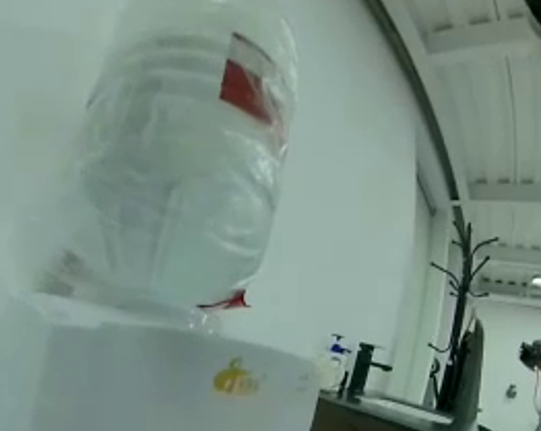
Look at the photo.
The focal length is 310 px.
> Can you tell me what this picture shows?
It shows a tilted, low view of a large plastic-wrapped water bottle on a white base, with a black faucet, a pump bottle and a dark coat rack to the right in a white room.
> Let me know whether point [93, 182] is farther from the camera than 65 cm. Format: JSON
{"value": false}
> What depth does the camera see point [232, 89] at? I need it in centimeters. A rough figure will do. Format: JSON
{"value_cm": 32}
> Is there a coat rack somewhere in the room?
Yes, a dark coat rack with branching hooks stands on the right.
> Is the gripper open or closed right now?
The gripper isn't visible.
